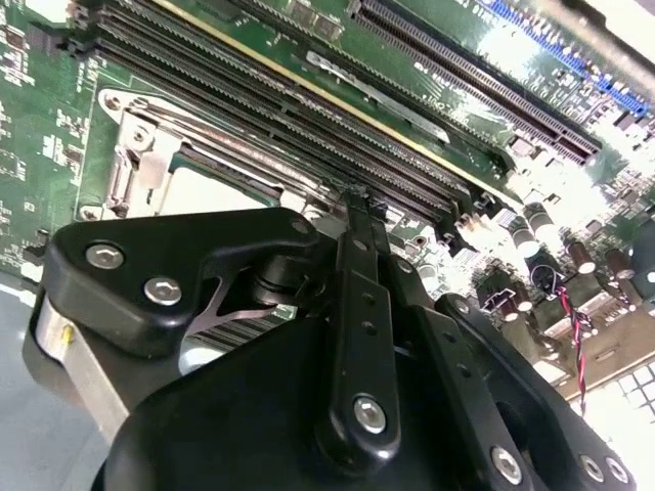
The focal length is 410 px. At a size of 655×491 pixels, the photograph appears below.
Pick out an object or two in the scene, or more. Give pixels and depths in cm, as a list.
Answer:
- green motherboard (41,123): 14.7 cm

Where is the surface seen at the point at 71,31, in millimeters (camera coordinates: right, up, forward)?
(-73, 61, 115)

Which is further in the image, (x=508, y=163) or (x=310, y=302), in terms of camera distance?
(x=508, y=163)

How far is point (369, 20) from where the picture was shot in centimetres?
11.0

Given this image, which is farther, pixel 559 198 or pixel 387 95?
pixel 559 198

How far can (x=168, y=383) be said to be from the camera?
2.68 inches

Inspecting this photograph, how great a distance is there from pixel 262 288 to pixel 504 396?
2.55 inches

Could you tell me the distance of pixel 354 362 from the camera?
7.1 centimetres

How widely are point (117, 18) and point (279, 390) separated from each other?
4.65 inches

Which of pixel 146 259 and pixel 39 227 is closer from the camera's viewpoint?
pixel 146 259

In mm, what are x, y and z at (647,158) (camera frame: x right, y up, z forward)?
(111, 29, 138)

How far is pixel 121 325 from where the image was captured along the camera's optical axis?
0.220 feet

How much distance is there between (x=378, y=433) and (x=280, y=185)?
0.354 feet

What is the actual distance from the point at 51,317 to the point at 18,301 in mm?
161

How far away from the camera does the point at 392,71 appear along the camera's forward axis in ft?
0.415

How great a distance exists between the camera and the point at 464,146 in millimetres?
125

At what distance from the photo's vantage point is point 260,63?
12.5 centimetres

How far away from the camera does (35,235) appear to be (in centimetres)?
18.3
